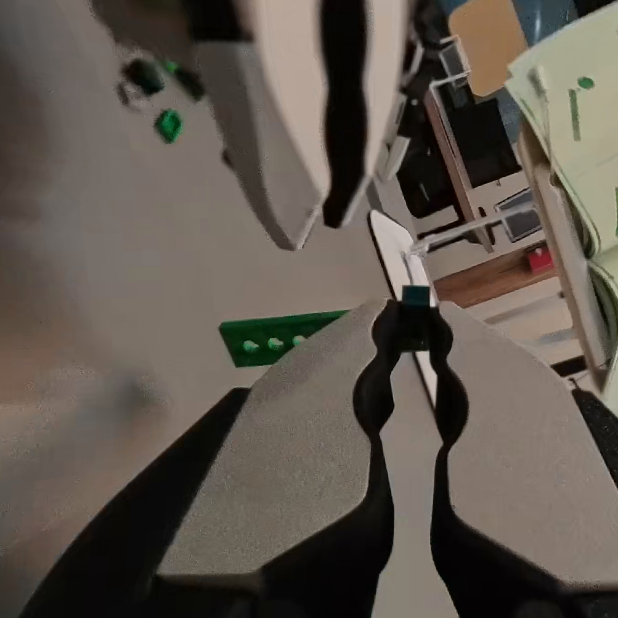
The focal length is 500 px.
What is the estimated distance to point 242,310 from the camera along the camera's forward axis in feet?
0.739

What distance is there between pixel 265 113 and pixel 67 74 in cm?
10.7

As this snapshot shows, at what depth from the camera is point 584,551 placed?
0.057 meters

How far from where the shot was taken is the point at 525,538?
0.061 m

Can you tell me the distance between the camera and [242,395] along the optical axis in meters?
0.096

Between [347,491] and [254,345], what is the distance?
3.51 inches

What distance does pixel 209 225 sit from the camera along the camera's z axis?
227 millimetres

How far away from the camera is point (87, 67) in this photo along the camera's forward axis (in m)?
0.198

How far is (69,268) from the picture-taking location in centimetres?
15.8

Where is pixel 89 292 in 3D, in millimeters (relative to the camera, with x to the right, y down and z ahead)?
(-59, -3, 160)

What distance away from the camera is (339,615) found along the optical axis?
7.58 inches

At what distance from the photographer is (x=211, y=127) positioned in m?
0.262

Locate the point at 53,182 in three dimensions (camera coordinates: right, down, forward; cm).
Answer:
(-7.0, -3.5, 16.5)

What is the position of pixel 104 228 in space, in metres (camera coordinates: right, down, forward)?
(-0.060, -0.024, 0.175)
